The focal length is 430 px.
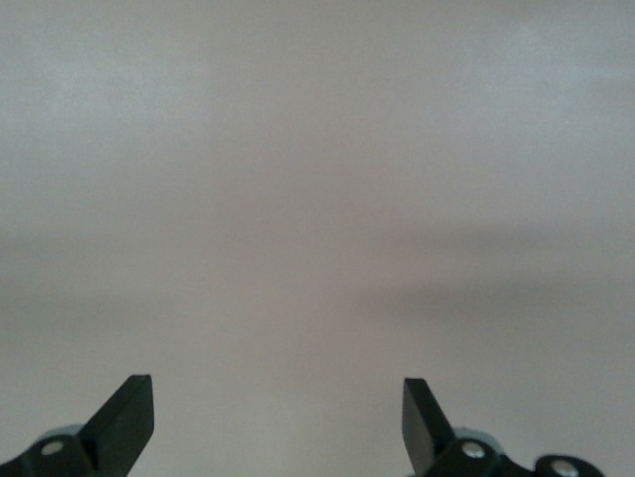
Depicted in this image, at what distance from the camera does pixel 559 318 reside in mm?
564

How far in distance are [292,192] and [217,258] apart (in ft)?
0.409

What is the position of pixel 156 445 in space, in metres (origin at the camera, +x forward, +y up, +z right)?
(0.579, -0.283, -0.221)

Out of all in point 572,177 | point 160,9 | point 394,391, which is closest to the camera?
point 160,9

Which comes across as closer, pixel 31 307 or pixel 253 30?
pixel 253 30

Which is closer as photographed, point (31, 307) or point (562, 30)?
point (562, 30)

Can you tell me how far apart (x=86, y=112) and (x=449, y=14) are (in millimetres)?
436

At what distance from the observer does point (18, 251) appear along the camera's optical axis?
0.518 metres

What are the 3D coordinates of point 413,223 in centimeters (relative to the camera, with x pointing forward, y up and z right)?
(53.1, 1.9, 11.8)

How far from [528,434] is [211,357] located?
45.0cm

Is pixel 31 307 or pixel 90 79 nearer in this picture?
pixel 90 79

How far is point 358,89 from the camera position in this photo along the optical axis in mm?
497

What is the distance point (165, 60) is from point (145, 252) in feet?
0.756

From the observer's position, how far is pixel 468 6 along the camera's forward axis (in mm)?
483

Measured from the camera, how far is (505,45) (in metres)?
0.493

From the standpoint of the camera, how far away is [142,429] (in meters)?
0.141

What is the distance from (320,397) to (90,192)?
0.393 metres

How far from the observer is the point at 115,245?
0.522 m

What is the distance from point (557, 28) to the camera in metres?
0.491

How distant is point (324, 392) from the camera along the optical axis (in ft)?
1.879

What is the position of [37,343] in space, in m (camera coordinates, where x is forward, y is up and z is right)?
(0.543, -0.135, -0.363)

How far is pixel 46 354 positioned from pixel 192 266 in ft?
0.750

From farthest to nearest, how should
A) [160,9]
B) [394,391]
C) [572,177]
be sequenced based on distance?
[394,391] > [572,177] > [160,9]
